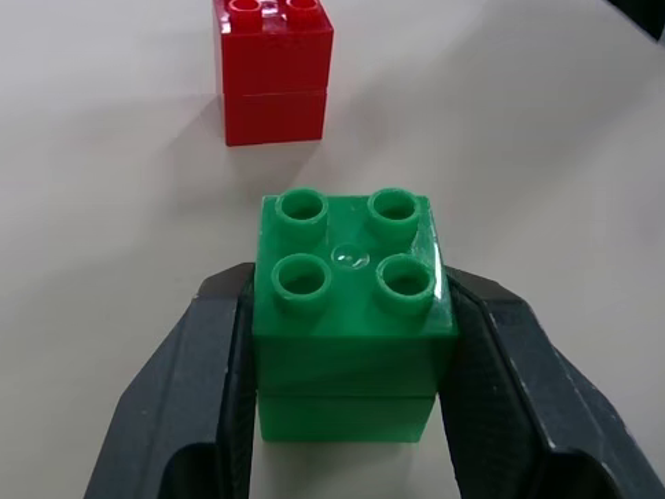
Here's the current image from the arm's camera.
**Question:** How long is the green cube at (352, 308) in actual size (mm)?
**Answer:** About 46 millimetres.

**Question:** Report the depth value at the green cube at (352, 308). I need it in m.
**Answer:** About 0.080 metres.

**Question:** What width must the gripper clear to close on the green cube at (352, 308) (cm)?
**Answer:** About 2.9 centimetres.

